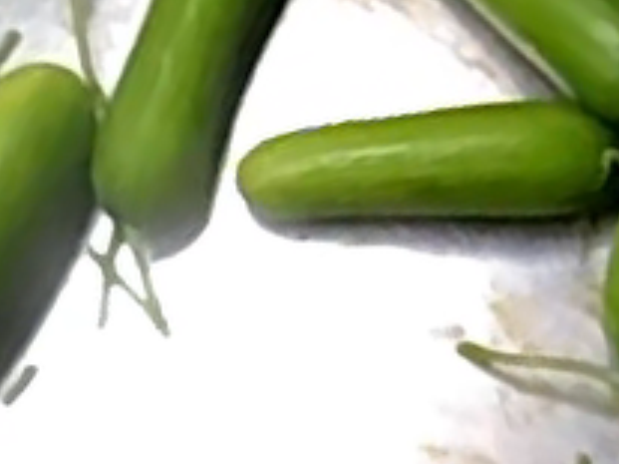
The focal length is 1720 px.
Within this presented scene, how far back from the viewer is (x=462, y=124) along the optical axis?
48.0cm

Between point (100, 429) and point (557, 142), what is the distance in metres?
0.15

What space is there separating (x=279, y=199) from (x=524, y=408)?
9.0cm

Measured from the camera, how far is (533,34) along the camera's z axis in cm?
48.5

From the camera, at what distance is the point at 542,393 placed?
479 millimetres

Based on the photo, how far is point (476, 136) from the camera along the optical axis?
0.48m

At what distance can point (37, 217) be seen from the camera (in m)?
0.48

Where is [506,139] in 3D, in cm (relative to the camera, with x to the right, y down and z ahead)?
(5.5, -2.6, 47.4)

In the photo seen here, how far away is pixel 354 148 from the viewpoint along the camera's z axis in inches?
18.94

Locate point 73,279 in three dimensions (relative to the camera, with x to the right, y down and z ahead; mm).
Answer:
(-67, 14, 501)

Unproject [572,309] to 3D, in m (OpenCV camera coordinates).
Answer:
(0.074, 0.022, 0.484)

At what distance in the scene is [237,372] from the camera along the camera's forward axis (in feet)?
1.62

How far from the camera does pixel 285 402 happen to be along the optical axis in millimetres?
489

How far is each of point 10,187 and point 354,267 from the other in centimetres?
10.1

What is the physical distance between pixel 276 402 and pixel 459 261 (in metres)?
0.07

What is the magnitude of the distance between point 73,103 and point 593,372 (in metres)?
0.17

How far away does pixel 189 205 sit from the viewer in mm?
494
